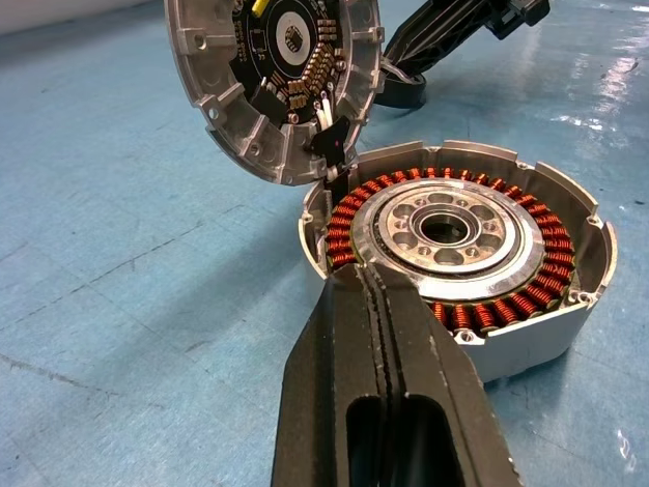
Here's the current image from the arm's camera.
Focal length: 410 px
ok so the surface at [177, 459] and the surface at [356, 244], which one is further away from the camera in this shot
The surface at [356, 244].
Depth-wise, the surface at [104, 181] or the surface at [134, 347]: which comes first?
The surface at [134, 347].
Where along the depth axis is the surface at [614, 247], counting from the camera?
Roughly 112 mm.
Depth of the surface at [499, 136] from the viewer?
Roughly 228 mm.
Please report the distance between the lens and the surface at [73, 362].
Roughly 134 mm.
